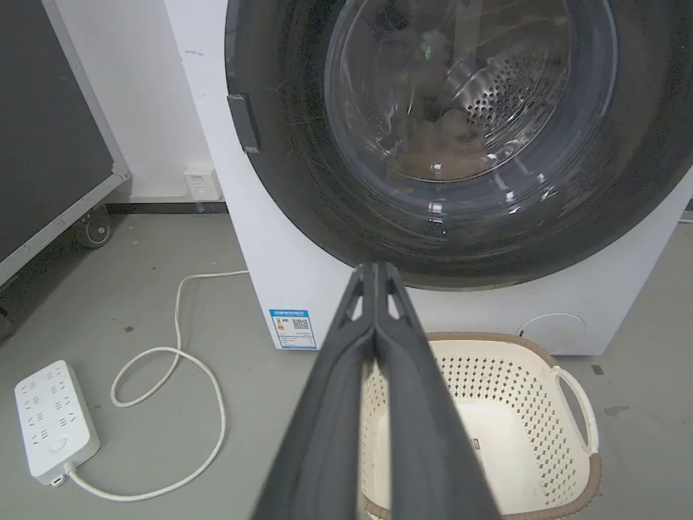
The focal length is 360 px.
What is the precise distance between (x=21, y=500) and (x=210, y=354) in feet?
1.141

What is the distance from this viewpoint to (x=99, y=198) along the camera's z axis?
105.3cm

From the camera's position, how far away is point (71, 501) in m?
0.562

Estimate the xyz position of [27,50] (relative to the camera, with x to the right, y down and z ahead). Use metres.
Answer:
(-0.729, -0.478, 0.814)

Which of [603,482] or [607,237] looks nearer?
[607,237]

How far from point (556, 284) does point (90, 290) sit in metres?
1.087

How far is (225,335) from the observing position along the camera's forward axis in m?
0.786

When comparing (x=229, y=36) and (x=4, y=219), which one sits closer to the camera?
(x=229, y=36)

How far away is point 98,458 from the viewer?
24.05 inches

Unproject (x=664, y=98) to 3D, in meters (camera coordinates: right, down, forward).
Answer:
(0.299, -0.153, 0.291)

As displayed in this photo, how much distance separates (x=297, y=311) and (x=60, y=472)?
0.452 metres

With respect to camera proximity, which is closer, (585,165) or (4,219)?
(585,165)

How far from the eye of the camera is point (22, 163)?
2.718 feet

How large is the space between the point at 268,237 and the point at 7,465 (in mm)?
605

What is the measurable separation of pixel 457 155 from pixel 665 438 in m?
0.561

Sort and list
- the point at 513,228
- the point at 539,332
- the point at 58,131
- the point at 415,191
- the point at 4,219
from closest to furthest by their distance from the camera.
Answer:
the point at 513,228, the point at 415,191, the point at 539,332, the point at 4,219, the point at 58,131

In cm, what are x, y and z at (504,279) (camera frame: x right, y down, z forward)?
(21.0, 2.7, 45.0)

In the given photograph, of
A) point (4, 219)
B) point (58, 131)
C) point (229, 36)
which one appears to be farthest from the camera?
point (58, 131)

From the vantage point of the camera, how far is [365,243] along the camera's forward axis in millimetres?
461

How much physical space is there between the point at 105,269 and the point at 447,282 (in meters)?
0.991

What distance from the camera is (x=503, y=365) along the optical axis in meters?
0.536

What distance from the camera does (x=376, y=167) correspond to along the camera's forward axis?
46.3 cm

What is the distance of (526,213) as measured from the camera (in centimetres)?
40.5
